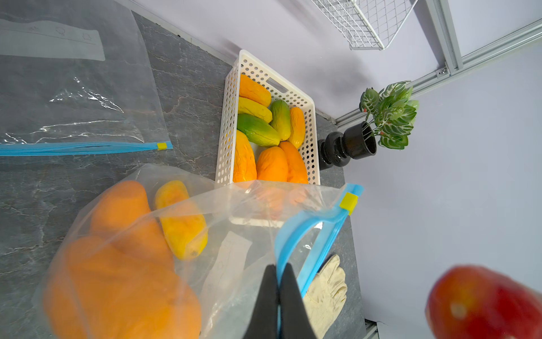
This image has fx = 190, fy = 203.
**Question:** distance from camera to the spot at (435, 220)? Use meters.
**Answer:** 0.579 m

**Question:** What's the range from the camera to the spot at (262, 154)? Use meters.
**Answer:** 0.421 m

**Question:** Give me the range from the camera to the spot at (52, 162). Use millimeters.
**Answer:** 243 mm

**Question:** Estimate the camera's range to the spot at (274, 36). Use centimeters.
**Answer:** 46.3 cm

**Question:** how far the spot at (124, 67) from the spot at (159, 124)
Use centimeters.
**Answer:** 9.8 cm

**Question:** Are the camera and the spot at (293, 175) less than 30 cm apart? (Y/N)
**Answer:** N

